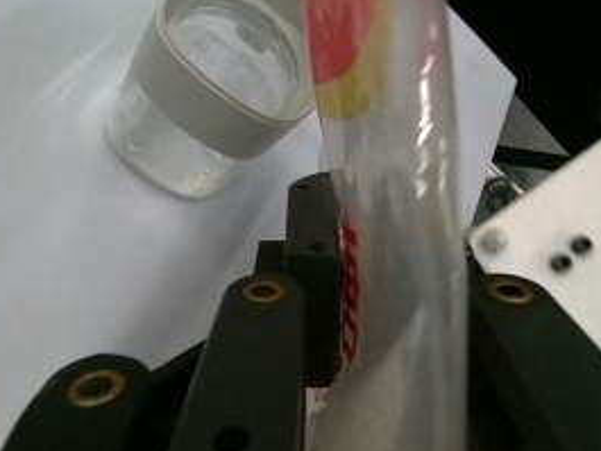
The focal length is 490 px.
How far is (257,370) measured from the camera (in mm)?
61

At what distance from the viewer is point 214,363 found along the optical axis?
0.204ft

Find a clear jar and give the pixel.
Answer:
(214, 96)

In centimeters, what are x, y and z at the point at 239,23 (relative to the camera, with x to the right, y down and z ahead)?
(-3.0, -9.9, 23.7)

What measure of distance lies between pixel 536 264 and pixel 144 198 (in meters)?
0.207

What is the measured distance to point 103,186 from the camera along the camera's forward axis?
25.4 centimetres

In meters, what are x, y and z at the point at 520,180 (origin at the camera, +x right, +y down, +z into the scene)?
(0.677, -0.140, 1.498)

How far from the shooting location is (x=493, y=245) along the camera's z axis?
11.1 centimetres

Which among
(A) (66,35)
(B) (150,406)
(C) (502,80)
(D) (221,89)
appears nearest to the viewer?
(B) (150,406)

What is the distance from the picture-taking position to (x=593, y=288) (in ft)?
0.353

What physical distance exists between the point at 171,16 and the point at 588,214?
162 mm

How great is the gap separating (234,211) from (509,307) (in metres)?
0.229

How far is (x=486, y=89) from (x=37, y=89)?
1.220 ft

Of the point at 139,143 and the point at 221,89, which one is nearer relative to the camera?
the point at 221,89

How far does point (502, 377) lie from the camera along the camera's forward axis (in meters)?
0.062

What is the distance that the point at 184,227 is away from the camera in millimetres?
271

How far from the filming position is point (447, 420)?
2.75 inches

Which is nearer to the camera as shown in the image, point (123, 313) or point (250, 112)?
point (250, 112)
